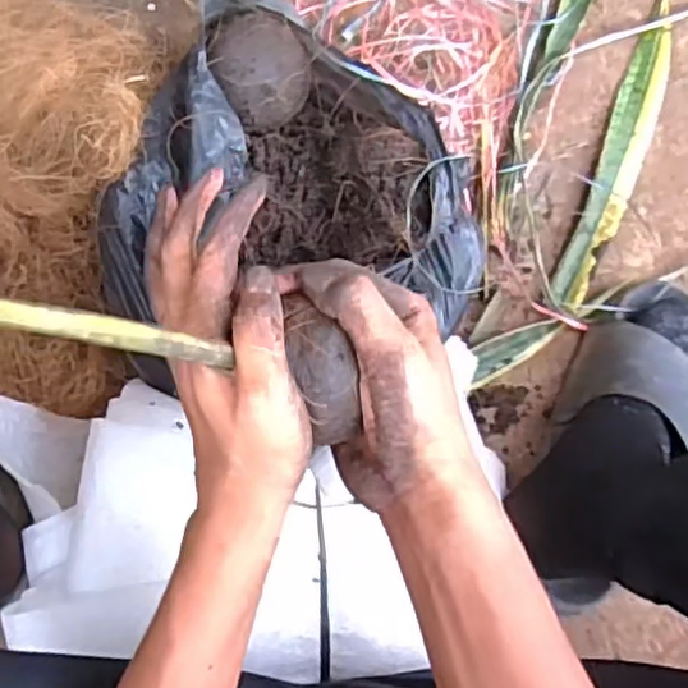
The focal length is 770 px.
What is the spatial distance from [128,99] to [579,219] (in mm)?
385

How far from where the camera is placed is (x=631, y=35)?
70.7cm

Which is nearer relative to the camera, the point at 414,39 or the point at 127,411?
the point at 127,411

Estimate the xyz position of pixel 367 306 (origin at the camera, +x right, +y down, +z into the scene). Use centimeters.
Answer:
(0.8, -1.6, 32.1)

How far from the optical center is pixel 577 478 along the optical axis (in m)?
0.54

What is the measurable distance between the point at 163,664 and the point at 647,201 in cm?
54.9

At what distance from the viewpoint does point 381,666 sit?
0.49 m

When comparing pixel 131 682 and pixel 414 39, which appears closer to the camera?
pixel 131 682

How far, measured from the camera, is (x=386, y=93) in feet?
1.81

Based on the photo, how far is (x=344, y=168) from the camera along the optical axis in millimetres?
544

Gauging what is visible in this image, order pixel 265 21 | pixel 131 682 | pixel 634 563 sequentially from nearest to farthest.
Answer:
1. pixel 131 682
2. pixel 634 563
3. pixel 265 21

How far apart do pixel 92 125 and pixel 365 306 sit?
0.26 meters

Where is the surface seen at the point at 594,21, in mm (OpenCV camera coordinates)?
(216, -288, 706)

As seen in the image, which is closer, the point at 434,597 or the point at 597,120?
the point at 434,597

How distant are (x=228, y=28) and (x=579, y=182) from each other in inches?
12.45

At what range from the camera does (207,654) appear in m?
0.31

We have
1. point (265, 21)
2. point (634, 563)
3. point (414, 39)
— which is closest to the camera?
point (634, 563)

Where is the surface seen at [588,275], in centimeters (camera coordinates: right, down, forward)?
(18.9, -5.8, 65.8)

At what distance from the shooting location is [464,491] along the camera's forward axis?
0.34 meters

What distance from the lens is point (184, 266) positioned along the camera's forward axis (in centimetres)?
34.9

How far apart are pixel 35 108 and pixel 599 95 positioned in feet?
1.57

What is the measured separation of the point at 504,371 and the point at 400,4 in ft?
1.09

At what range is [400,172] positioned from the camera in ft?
1.77
